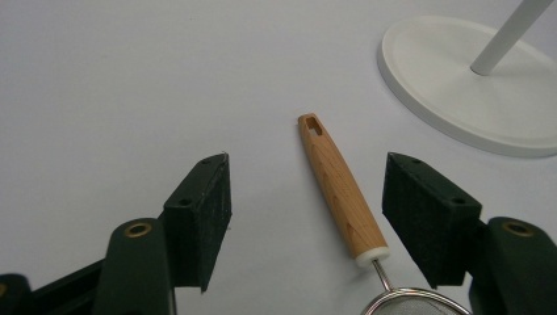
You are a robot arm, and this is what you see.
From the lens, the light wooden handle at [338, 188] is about 17.5cm away.
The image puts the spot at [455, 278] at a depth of 7.2cm.
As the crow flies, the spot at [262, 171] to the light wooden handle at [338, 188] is 5.6cm.
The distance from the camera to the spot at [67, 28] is 27.6cm.
